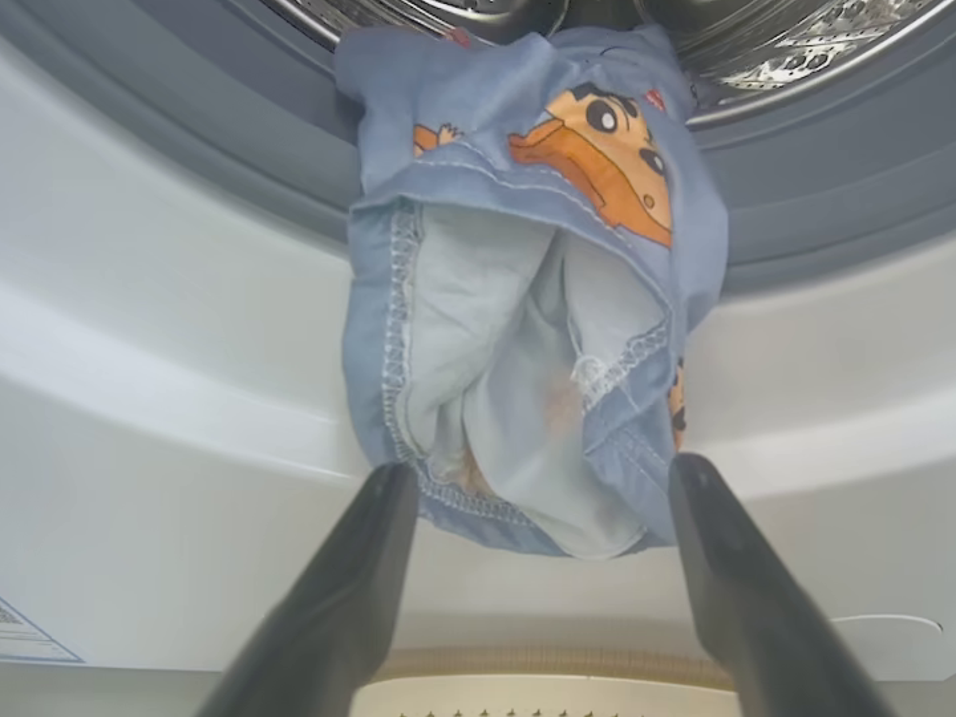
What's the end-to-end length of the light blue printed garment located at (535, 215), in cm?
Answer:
15.4
